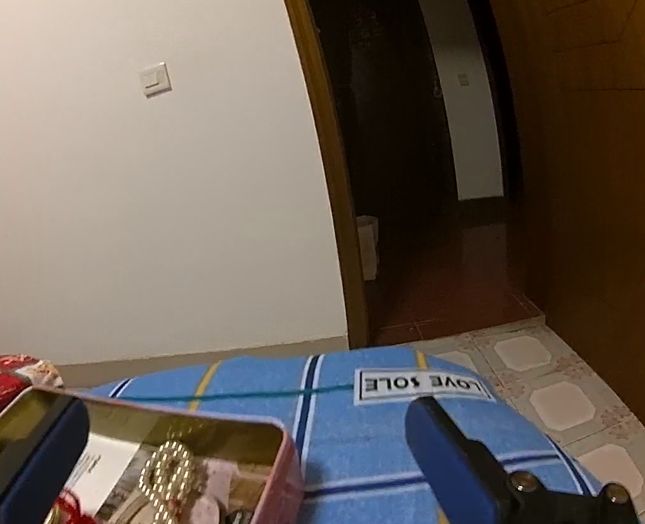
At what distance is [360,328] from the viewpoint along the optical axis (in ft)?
4.444

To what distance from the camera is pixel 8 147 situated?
1013 millimetres

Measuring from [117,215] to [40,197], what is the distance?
32.8 centimetres

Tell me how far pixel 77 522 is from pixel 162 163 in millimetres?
1122

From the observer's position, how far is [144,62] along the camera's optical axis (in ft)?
3.265

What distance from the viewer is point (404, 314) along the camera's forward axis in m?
1.648

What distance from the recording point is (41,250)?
3.773 feet

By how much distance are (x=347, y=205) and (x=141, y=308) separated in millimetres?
799

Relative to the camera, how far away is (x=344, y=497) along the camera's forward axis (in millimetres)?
170

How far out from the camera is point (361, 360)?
0.272m

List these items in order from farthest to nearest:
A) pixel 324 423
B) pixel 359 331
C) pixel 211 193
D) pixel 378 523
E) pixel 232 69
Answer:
pixel 359 331, pixel 211 193, pixel 232 69, pixel 324 423, pixel 378 523

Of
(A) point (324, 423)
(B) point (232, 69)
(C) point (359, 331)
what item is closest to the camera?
(A) point (324, 423)

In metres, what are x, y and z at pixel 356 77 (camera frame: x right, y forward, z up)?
(0.285, 2.499, 1.284)

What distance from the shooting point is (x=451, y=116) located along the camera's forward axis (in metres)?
2.639

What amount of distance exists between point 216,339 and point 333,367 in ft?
3.758

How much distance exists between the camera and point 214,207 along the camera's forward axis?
116.7cm

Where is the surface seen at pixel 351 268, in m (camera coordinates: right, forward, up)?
(0.097, 1.273, -0.022)

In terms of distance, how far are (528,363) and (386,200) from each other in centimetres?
180.8

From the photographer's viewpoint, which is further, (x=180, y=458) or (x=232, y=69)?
(x=232, y=69)

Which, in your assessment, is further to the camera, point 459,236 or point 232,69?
point 459,236

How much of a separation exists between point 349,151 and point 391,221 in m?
0.595

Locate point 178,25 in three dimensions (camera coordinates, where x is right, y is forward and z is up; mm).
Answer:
(-395, 967, 739)

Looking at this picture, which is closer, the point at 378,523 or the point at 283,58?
the point at 378,523
